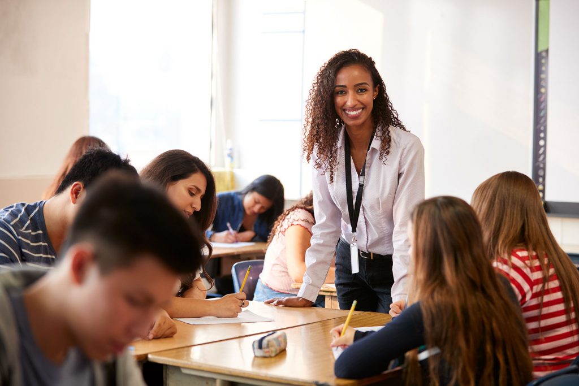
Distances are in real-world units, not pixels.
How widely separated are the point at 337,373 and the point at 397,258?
0.81m

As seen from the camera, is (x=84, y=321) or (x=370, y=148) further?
(x=370, y=148)

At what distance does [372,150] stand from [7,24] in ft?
9.19

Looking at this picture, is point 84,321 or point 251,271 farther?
point 251,271

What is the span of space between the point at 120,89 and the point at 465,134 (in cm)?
301

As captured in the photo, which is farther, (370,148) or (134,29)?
(134,29)

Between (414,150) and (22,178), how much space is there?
285cm

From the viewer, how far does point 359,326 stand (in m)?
2.49

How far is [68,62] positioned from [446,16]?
10.5 feet

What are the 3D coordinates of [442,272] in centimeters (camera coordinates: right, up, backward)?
(41, -21, -182)

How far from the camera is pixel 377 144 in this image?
273 centimetres

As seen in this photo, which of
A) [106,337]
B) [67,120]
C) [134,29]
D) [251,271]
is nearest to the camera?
[106,337]

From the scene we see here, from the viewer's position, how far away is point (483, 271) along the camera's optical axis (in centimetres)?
182

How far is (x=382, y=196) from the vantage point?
2729 mm

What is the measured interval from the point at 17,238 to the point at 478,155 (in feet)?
14.7

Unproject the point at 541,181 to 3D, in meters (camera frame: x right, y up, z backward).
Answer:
(2.08, 0.10, -5.54)

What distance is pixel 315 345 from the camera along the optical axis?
7.35 ft

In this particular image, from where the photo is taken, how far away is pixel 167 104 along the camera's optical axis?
6.46 metres

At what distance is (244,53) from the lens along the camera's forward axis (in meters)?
6.80

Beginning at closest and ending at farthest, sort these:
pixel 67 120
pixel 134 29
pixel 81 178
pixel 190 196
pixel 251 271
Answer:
pixel 81 178 < pixel 190 196 < pixel 251 271 < pixel 67 120 < pixel 134 29

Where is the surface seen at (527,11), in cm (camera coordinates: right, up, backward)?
(197, 151, -557)

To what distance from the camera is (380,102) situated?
285cm

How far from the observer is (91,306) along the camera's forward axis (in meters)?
0.95
